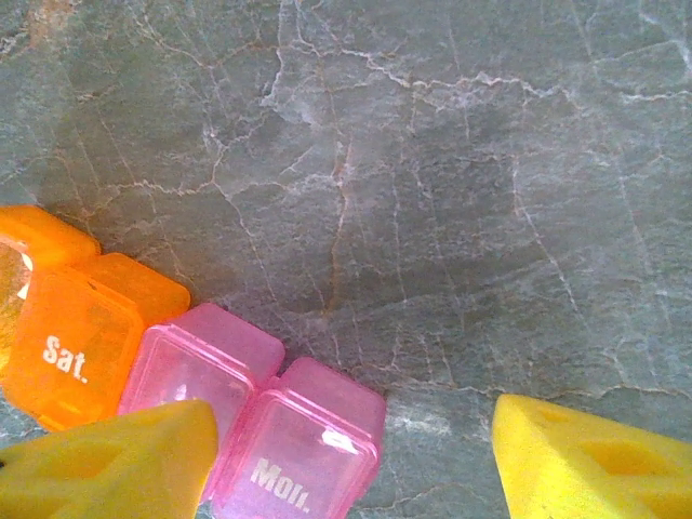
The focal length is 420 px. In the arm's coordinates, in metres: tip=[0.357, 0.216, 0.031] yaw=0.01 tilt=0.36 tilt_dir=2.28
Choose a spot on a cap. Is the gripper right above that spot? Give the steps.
Cap: at (88, 314)
Spot straight below the gripper: (352, 414)
Error right in the picture ≈ -0.058 m
Error up in the picture ≈ 0.023 m
Picture right, in the arm's axes = (cos(yaw), sin(yaw)) = (cos(0.01), sin(0.01)) = (1.000, 0.010)
Picture up, in the arm's axes = (-sin(yaw), cos(yaw)) = (-0.010, 1.000)
Move = error right × picture right + error up × picture up = -0.058 × (1.000, 0.010) + 0.023 × (-0.010, 1.000) = (-0.058, 0.022) m
Goal = tip + move = (0.357, 0.216) + (-0.058, 0.022) = (0.299, 0.238) m
Distance to move = √((-0.058)² + 0.022²) = 0.062 m
Lined up (within 0.02 m)? 0.062 ≥ 0.02, so no
